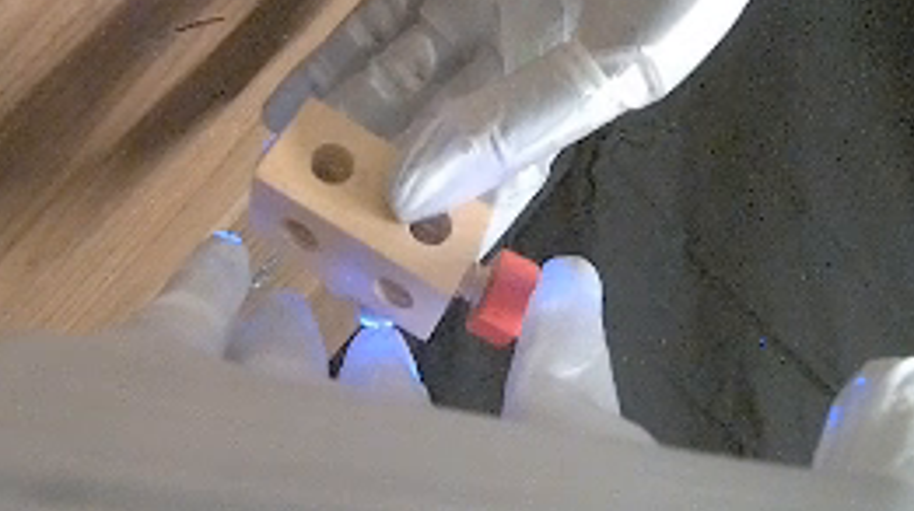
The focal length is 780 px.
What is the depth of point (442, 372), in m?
0.702
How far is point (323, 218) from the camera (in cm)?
22.9
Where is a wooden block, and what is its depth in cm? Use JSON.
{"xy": [330, 166], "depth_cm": 23.5}
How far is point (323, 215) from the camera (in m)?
0.228
